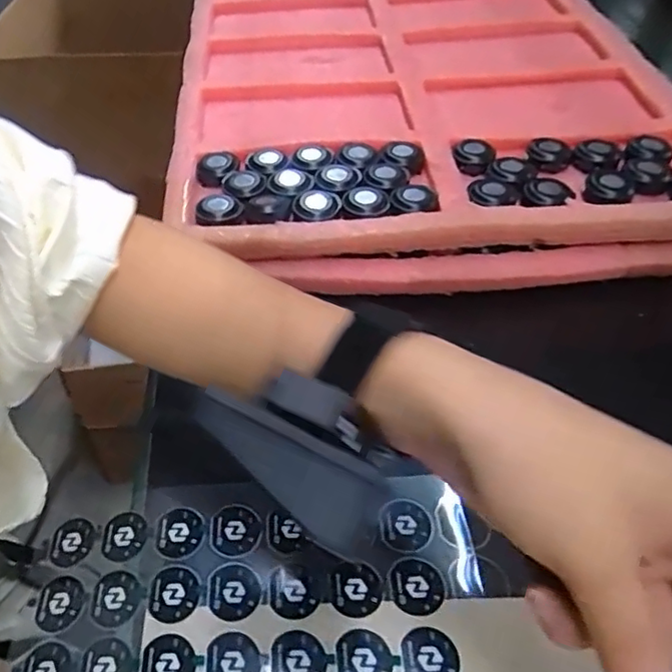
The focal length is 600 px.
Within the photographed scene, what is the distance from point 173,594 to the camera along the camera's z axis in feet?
0.886

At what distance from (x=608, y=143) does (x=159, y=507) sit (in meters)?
0.373

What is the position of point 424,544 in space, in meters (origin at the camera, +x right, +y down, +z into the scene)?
(0.040, 0.098, 0.294)

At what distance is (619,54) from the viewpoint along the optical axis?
518mm

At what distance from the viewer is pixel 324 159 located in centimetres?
42.4

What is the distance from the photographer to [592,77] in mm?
515

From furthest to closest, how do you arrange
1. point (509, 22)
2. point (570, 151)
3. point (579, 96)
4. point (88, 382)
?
point (88, 382) > point (509, 22) > point (579, 96) > point (570, 151)

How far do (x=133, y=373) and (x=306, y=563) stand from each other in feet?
2.103

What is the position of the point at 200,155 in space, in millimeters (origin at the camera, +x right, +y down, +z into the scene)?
(-98, -130, 424)

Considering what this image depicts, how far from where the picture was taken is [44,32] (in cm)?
121.5

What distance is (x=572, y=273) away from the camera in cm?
39.3

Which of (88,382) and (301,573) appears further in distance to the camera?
(88,382)

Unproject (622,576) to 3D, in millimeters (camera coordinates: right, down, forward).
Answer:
(76, 65, 176)

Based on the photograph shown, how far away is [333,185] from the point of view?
404 mm

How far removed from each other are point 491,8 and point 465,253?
369 millimetres

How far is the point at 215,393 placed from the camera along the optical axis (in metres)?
0.209

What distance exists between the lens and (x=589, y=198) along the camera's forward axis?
15.52 inches

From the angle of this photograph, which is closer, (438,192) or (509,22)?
(438,192)

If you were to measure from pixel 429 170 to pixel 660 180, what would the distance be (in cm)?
14.1

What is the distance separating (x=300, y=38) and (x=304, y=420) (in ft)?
1.636

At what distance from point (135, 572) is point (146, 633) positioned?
28mm

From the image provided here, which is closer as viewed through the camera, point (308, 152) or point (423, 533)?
point (423, 533)

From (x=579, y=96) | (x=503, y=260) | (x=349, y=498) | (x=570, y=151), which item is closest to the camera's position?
(x=349, y=498)
